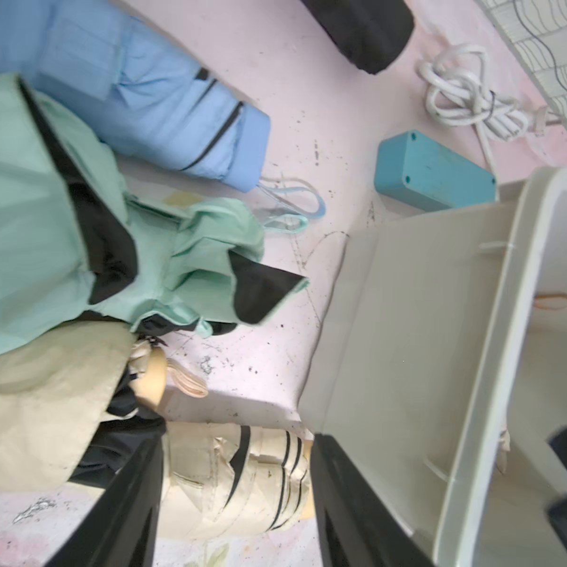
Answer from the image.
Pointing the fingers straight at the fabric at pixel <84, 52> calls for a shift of 3 inches left and 4 inches up.
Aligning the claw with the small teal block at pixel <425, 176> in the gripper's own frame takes 7 inches right and 1 inch up.
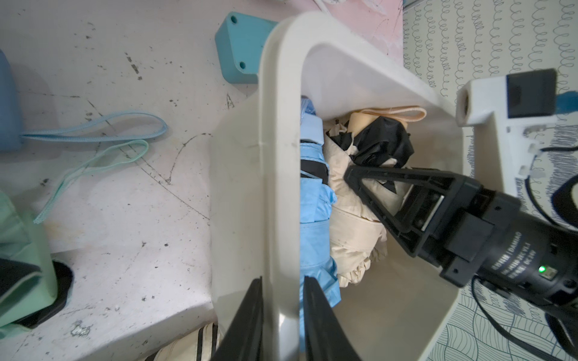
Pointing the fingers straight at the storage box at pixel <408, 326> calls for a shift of 5 inches right and 5 inches down.
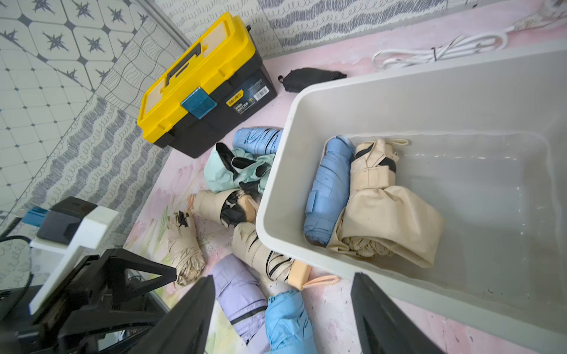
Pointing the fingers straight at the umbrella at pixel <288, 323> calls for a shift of 0 inches right and 8 inches down.
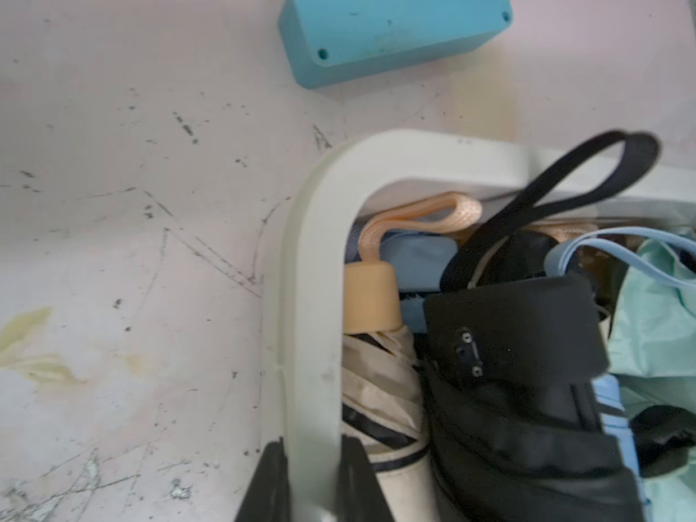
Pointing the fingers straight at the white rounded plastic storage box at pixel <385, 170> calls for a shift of 1 inch right and 2 inches up.
